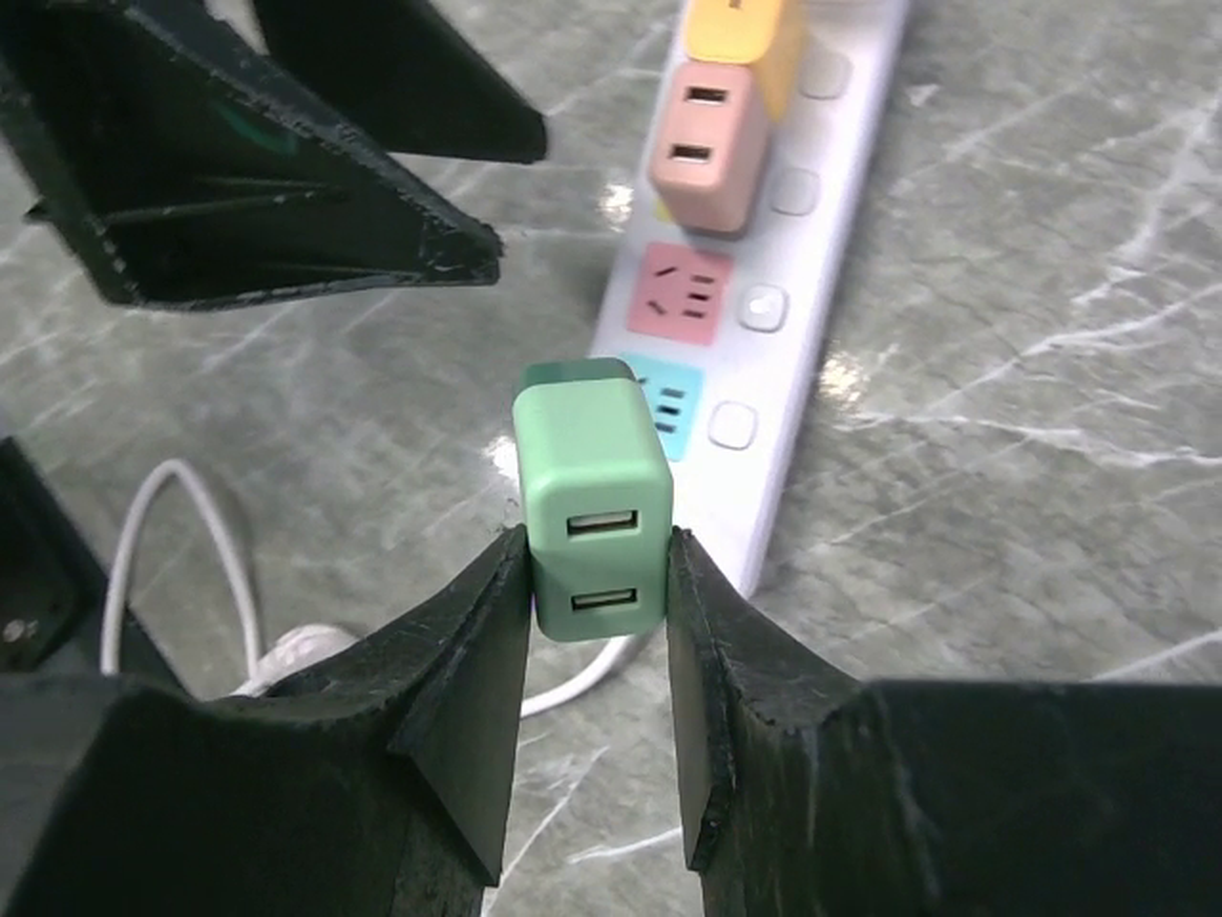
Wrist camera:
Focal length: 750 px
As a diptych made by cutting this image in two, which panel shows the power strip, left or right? right
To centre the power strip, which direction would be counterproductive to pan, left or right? left
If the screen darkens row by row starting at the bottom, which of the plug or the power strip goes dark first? the plug
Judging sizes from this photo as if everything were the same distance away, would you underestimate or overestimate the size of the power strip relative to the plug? underestimate
